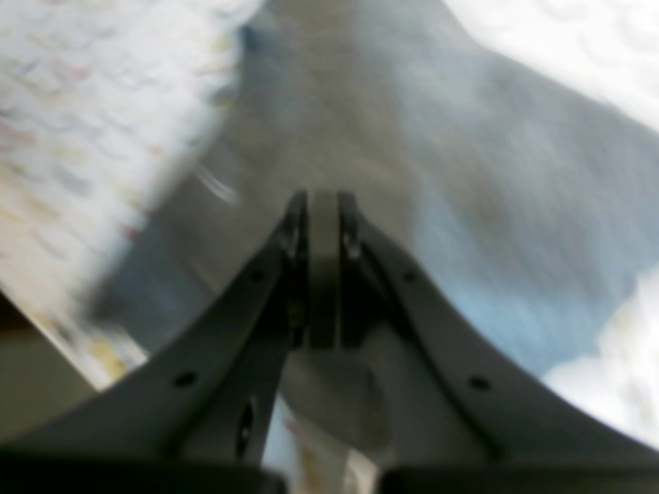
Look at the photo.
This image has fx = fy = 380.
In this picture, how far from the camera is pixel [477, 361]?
Roughly 6.2 centimetres.

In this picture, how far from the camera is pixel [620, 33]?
Roughly 17.7 centimetres.

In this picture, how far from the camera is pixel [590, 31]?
Roughly 17.9 centimetres.

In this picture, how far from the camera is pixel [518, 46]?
Roughly 18.3 centimetres.

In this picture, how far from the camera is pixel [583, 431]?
Roughly 4.9 centimetres.

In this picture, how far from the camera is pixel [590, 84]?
Roughly 17.7 centimetres.

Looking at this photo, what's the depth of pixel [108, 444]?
Roughly 4.6 centimetres.

